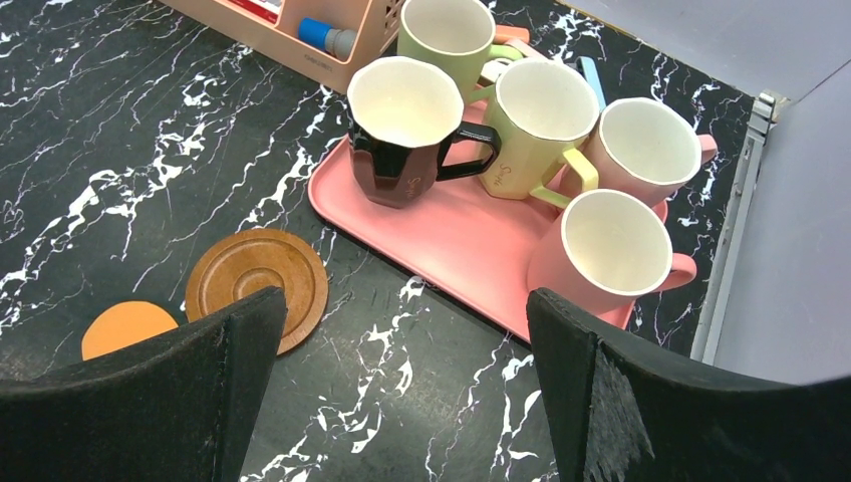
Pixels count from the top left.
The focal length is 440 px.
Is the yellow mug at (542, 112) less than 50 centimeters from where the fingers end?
yes

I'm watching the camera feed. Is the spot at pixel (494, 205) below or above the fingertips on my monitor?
above

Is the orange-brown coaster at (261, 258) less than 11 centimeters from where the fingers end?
no

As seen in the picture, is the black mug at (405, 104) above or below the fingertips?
above

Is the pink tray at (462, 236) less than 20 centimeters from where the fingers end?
no

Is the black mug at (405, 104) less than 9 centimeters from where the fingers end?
no

